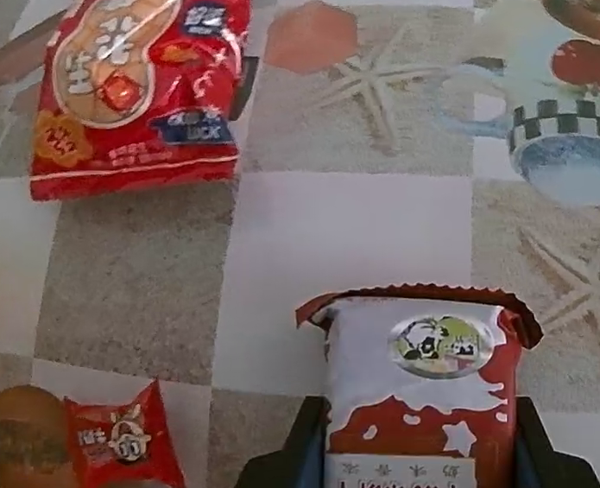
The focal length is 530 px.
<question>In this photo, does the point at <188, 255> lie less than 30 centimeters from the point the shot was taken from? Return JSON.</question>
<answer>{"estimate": true}</answer>
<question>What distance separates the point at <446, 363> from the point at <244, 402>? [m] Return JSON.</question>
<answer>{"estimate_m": 0.059}</answer>
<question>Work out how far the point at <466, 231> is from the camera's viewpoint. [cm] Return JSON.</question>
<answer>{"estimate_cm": 13.4}</answer>
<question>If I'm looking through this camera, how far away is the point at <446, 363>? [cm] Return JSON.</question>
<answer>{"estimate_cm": 9.8}</answer>
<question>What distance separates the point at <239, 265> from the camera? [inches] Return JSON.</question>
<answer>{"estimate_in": 5.7}</answer>
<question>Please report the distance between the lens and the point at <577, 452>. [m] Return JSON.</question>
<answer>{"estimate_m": 0.110}</answer>
